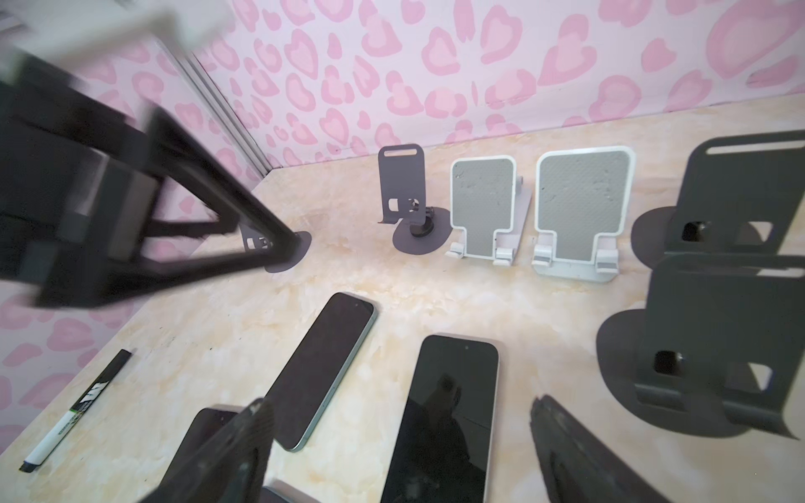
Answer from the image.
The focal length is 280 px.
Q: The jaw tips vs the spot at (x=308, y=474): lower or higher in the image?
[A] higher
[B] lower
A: [A] higher
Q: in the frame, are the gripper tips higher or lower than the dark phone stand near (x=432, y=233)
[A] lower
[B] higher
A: [A] lower
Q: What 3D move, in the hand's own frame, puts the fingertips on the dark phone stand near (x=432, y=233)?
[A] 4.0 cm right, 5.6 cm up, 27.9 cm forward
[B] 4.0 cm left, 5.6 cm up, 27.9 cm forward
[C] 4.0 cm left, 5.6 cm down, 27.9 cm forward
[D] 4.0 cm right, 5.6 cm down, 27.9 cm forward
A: [D] 4.0 cm right, 5.6 cm down, 27.9 cm forward
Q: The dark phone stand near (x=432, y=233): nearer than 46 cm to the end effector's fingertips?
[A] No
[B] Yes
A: [B] Yes
